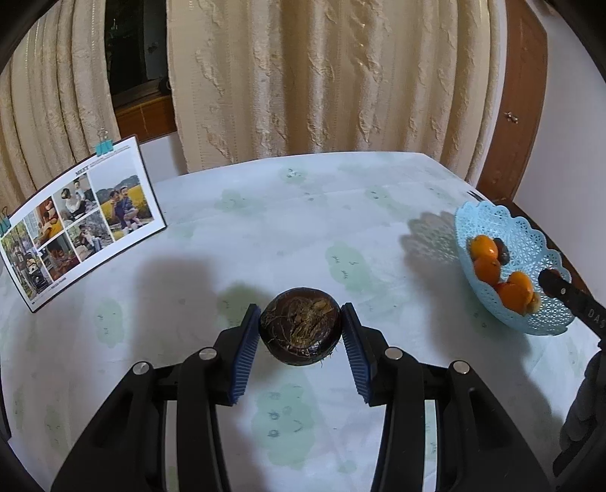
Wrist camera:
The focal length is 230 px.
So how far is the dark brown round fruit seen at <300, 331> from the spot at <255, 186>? 30.6 cm
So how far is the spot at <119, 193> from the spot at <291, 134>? 51.3 cm
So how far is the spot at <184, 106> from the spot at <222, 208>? 32.7 cm
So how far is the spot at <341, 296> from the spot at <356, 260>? 5.1 cm
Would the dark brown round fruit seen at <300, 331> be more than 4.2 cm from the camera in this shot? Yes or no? Yes
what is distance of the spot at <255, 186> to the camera 36.2 cm
